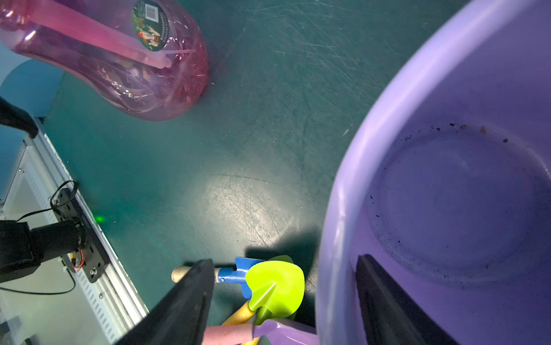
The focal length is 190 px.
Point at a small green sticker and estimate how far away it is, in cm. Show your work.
Location: (150, 20)
Edge pixels: (134, 29), (167, 20)
Size in the image = sqrt((167 - 134)^2 + (29 - 20)^2) = 34 px
Actual size ≈ 3.1 cm
Depth = focal length * actual size / size in the image = 190 * 3.1 / 34 = 17.3 cm
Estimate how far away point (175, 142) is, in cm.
32.2
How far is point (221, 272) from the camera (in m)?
0.281
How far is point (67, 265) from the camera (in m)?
0.429
